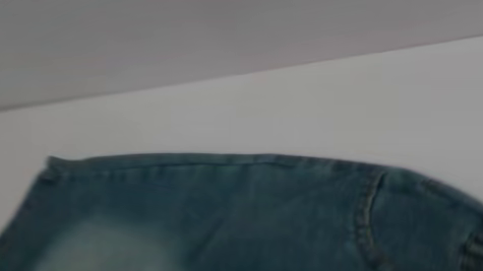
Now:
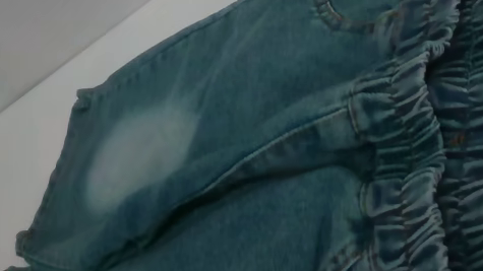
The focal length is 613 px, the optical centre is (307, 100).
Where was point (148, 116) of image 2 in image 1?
[125, 237]
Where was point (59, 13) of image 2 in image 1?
[55, 61]
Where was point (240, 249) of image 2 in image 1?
out of view
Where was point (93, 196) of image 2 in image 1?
out of view
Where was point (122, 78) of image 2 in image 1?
[104, 168]
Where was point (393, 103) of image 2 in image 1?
out of view
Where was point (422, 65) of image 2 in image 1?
out of view
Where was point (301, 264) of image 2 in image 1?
out of view
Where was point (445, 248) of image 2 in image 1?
out of view
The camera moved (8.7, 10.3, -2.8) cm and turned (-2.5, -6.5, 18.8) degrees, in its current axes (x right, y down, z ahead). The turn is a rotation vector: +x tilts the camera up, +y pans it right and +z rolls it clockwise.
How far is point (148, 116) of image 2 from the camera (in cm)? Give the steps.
Match in image 1: (125, 237)
Lens distortion: small
Corrected for the turn = (125, 237) rotated by (2.5, 6.5, -18.8) degrees = (246, 245)
Disparity in y = 245 − 116 = 129 px
Pixels from centre = 245 − 100 = 145 px
Depth = (focal length × move down − pixels from centre × move ahead) / disparity = (613 × 10.3 − 145 × (-2.8)) / 129 = (6313.9 − (-406)) / 129 = 6719.9 / 129 = 52.1 cm
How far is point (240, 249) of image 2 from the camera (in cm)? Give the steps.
Match in image 1: out of view, so can't triangulate
Depth ≈ 35.4 cm
